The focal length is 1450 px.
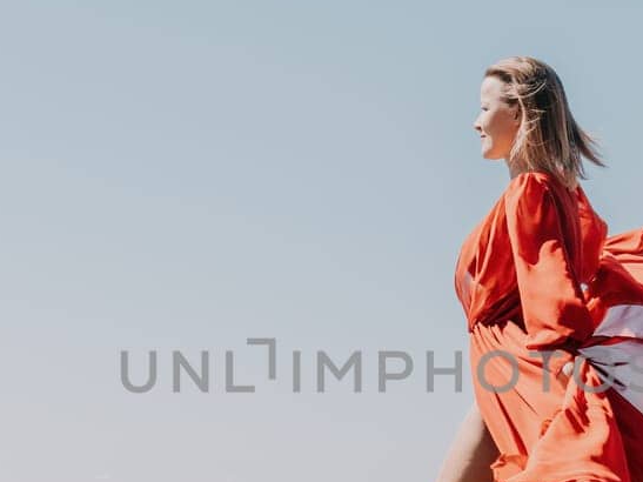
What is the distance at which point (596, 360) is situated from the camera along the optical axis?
182 inches

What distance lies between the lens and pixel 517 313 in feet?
15.9

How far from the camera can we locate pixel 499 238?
484 cm

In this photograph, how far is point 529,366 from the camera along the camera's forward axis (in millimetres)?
4625

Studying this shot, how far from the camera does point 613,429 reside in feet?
14.3

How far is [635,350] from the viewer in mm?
4707

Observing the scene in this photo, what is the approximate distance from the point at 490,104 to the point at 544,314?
860 millimetres

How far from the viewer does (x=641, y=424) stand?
4.52 m

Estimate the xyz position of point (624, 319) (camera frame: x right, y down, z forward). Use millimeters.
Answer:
(1012, 260, 4791)

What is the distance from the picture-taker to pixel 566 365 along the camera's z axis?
4539 millimetres

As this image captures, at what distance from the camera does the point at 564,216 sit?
184 inches

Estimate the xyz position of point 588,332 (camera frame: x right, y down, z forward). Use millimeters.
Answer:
(838, 285, 4510)

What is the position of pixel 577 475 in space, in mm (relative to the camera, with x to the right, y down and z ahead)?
(758, 692, 4219)

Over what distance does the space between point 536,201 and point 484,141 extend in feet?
1.46
